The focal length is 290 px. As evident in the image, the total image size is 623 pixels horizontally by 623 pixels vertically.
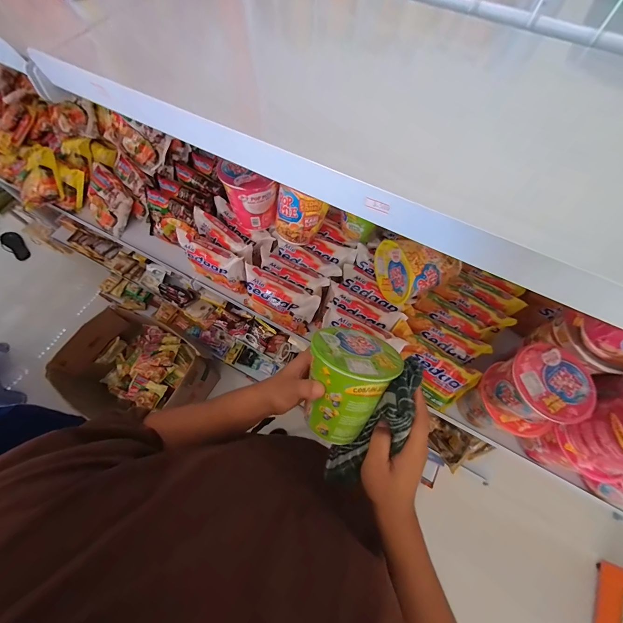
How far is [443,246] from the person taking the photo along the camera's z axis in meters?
0.204

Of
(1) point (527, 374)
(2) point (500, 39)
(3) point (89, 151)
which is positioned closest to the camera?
(1) point (527, 374)

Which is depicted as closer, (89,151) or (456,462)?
(89,151)

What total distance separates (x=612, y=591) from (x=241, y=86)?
6.237ft

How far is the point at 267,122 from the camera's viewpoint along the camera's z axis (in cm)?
52.6

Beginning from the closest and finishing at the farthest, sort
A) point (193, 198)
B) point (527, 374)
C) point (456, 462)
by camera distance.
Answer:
point (527, 374), point (193, 198), point (456, 462)

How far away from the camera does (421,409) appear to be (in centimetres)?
31.8

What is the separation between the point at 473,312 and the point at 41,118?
100.8 centimetres

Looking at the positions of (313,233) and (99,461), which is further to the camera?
(313,233)

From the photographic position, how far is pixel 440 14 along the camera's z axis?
41.4 centimetres

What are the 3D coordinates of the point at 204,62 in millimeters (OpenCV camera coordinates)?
(-164, -381, 449)

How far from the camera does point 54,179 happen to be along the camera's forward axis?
644 millimetres

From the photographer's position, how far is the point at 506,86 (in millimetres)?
460

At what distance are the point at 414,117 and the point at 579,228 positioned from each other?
331mm

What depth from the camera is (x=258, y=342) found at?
37.37 inches

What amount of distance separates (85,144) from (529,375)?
95.1 cm

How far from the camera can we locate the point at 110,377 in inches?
52.59

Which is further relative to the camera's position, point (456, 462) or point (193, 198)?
point (456, 462)

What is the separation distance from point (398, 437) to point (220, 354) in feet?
3.742

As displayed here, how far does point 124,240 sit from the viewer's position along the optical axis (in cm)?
68.7

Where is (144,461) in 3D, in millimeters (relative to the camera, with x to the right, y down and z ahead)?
(-152, 137, 267)

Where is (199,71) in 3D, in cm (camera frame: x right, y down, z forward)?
(-17.3, -36.9, 45.1)

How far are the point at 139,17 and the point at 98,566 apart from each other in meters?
0.552
